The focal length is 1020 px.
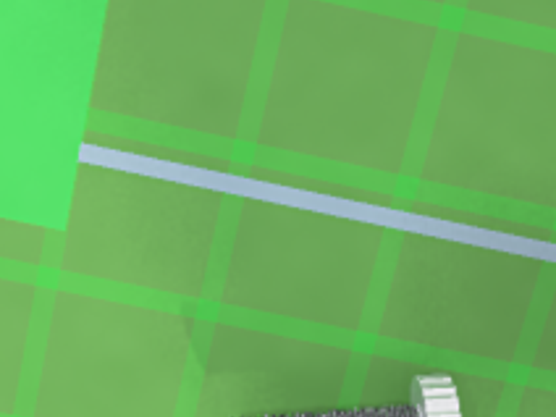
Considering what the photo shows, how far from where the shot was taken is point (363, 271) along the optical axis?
0.523ft

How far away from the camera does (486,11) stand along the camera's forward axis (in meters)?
0.15

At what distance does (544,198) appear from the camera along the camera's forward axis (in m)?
0.16

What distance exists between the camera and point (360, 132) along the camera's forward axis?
155 millimetres

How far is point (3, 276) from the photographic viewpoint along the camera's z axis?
0.15m

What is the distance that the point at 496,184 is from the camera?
15.8 cm

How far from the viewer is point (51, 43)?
0.490ft
